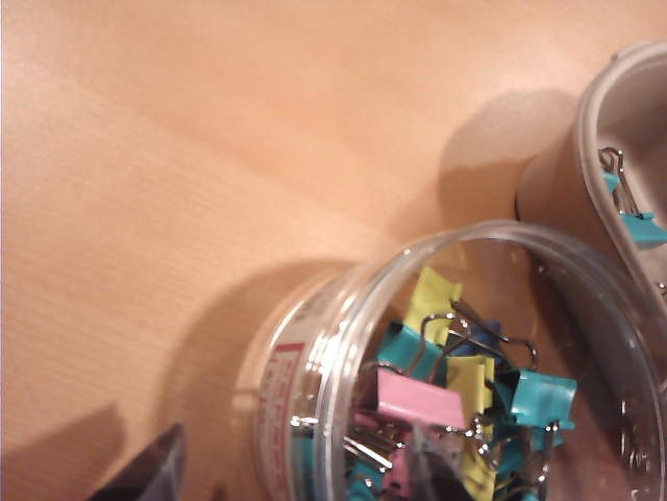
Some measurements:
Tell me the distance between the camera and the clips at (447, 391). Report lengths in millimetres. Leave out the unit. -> 126
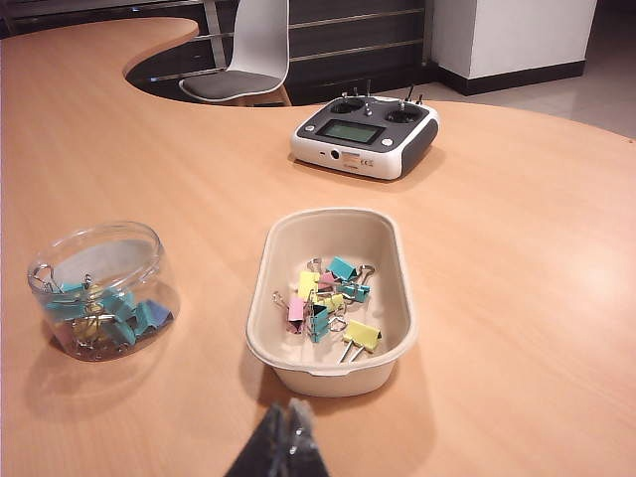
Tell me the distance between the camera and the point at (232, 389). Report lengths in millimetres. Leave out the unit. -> 322
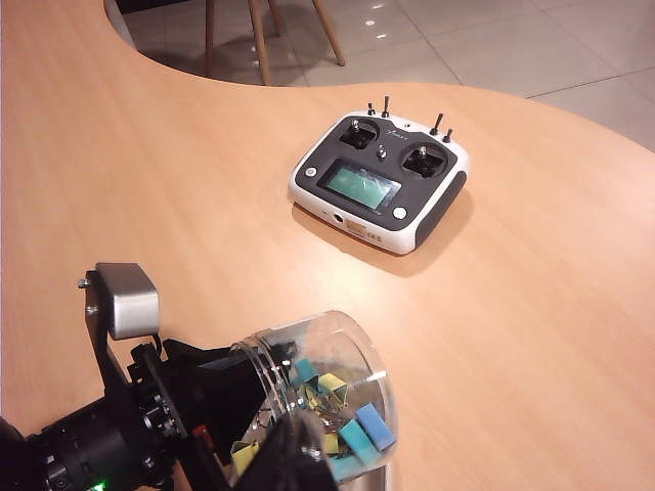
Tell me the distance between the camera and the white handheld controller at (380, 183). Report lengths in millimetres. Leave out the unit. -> 499
